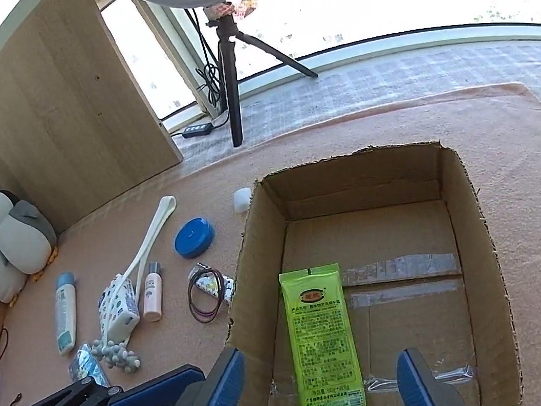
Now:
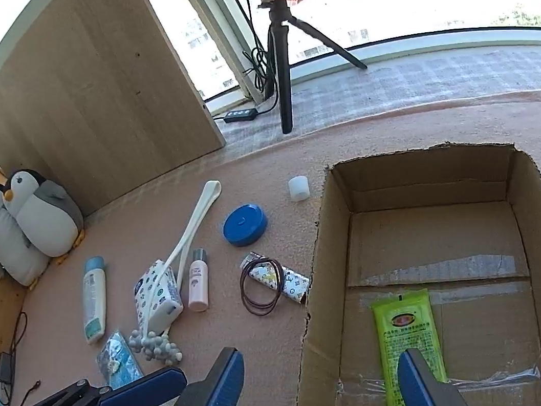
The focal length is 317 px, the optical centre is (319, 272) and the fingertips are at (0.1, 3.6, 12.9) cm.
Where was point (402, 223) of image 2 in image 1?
[335, 229]
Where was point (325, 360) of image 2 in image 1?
[256, 363]
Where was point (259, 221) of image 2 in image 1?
[206, 234]
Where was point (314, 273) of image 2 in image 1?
[237, 281]
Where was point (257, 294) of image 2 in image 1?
[202, 302]
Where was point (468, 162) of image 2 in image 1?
[395, 164]
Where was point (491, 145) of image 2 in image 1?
[416, 145]
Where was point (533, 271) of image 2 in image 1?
[465, 268]
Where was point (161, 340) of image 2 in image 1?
[118, 349]
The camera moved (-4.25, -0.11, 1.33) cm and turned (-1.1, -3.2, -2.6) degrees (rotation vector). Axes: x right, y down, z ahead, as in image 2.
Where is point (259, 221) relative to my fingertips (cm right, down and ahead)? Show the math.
In image 1: (206, 234)
Lens distortion: too large to triangulate
Estimated depth ≈ 32.6 cm
Right of the camera = (x - centre x) * depth / focal length = (259 - 319) * 32.6 / 317 = -6.2 cm
Down from the camera = (y - centre y) * depth / focal length = (221 - 272) * 32.6 / 317 = -5.2 cm
Offset = (right, down, depth) - fingertips = (-6.2, -5.2, 32.6) - (0.1, 3.6, 12.9) = (-6.3, -8.8, 19.7) cm
If I closed now, would that point be between the fingertips? no
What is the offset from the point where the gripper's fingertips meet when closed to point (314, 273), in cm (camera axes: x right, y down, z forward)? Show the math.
In image 1: (237, 281)
Lens distortion: small
With the camera's turn undone = (237, 281) rotated by (1.1, 3.2, 2.6) degrees = (255, 272)
Shift in x = 255 - 314 = -59 px
Pixels from centre = 255 - 319 = -64 px
Depth = (focal length * move right - pixels from centre * move ahead) / shift = (317 * (-4.25) - (-64) * 1.33) / (-59) = (-1347.25 - (-85.12)) / (-59) = -1262.13 / (-59) = 21.4 cm
Right of the camera = (x - centre x) * depth / focal length = (314 - 319) * 21.4 / 317 = -0.3 cm
Down from the camera = (y - centre y) * depth / focal length = (273 - 272) * 21.4 / 317 = 0.1 cm
Offset = (right, down, depth) - fingertips = (-0.3, 0.1, 21.4) - (0.1, 3.6, 12.9) = (-0.4, -3.5, 8.5) cm
If I closed now, would that point be between the fingertips? no
